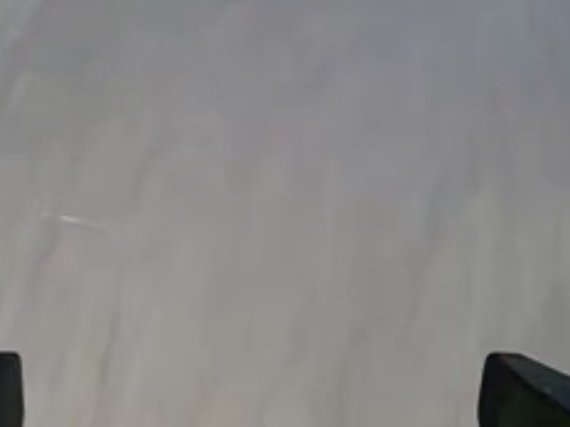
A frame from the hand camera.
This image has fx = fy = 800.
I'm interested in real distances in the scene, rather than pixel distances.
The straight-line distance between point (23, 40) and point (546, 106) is 14.6 centimeters.
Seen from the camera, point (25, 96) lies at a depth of 20.1 centimeters.
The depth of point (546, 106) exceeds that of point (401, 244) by 4.0 centimeters.
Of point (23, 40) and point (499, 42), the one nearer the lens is point (23, 40).
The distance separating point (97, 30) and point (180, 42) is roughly 2.4 centimeters.
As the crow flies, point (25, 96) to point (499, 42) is 13.9 centimeters.
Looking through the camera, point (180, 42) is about 22.4 centimeters away.
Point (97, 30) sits 22.0 centimeters from the camera.
